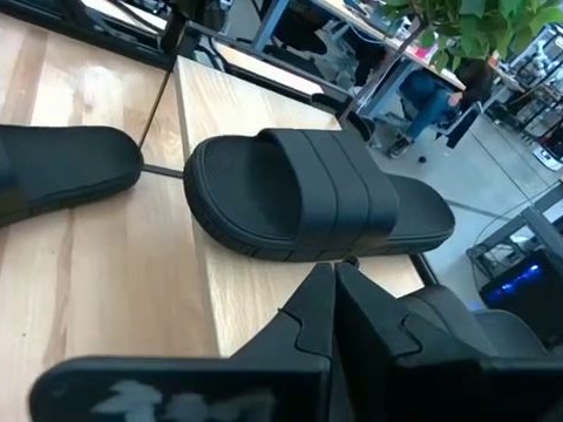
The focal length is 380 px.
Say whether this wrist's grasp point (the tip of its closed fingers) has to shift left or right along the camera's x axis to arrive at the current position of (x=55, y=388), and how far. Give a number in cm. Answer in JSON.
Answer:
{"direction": "left", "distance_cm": 3.5}

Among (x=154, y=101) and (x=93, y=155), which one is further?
(x=154, y=101)

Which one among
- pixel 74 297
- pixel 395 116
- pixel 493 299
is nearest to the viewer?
pixel 74 297

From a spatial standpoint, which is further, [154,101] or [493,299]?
[493,299]

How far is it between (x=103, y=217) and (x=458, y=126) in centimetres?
316.9

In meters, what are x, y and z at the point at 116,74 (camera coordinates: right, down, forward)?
(-0.224, -0.186, 0.519)

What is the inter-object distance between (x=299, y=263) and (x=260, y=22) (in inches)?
93.83

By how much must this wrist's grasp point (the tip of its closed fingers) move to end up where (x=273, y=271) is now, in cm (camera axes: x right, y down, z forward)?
(-1.9, 1.9, 13.0)

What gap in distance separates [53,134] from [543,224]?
240.2 centimetres

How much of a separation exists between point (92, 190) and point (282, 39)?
2.442 m

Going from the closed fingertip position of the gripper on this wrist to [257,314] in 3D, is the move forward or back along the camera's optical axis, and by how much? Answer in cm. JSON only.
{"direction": "forward", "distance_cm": 10.4}

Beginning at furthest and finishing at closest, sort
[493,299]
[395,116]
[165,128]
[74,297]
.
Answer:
1. [395,116]
2. [493,299]
3. [165,128]
4. [74,297]

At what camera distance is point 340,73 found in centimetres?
273.3

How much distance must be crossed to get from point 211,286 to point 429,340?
0.163 m

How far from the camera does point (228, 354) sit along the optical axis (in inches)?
7.45

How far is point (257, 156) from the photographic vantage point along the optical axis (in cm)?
26.2

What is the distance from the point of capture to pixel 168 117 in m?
0.518

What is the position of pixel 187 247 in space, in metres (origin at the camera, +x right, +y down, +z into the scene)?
(-0.097, 0.038, 0.396)

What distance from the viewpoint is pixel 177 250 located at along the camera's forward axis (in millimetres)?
388

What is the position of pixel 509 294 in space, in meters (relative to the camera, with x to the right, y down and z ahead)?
(1.329, 0.488, 2.139)

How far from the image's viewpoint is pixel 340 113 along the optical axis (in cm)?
56.4

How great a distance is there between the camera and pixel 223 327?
0.197m

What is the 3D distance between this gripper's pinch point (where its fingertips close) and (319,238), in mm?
134

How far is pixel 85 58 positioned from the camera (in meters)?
0.506

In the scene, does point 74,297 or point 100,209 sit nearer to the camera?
point 74,297

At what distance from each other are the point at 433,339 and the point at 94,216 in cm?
36.4

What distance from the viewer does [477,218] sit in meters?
2.991
